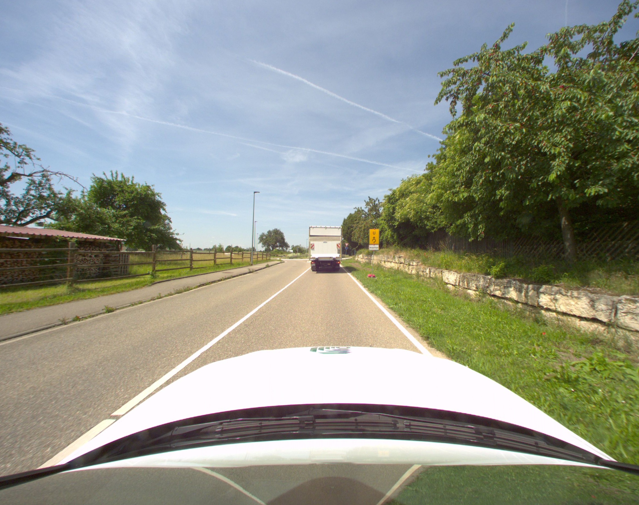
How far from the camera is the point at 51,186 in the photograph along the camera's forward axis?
56.2 feet

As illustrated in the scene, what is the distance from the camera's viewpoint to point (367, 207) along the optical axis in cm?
3057

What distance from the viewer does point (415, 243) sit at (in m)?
20.3

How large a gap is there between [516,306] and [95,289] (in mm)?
13264

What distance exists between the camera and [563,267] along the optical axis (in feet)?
19.3

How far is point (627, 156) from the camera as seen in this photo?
4.04 m

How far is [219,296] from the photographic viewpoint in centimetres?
907

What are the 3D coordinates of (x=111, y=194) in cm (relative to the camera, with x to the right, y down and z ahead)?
(-1821, -504, 2245)

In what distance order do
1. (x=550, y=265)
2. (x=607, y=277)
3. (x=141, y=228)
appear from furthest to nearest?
(x=141, y=228)
(x=550, y=265)
(x=607, y=277)

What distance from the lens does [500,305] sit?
664 cm

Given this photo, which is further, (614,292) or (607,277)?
(607,277)

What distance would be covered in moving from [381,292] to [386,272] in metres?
9.28

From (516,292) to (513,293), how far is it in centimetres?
9

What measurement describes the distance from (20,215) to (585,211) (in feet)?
90.7

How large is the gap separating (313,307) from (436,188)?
6.95 m

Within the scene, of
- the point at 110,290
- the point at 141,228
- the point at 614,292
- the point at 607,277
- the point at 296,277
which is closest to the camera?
the point at 614,292

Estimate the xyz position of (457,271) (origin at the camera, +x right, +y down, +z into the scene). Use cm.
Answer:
(541, 75, 953)

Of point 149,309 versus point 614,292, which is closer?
point 614,292

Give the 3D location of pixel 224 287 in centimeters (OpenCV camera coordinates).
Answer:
(-429, 158, 1150)

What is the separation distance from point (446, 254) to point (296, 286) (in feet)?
26.0

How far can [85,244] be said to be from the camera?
13613 mm

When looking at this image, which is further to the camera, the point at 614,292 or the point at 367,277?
the point at 367,277

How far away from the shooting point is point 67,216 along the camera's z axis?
1669 centimetres
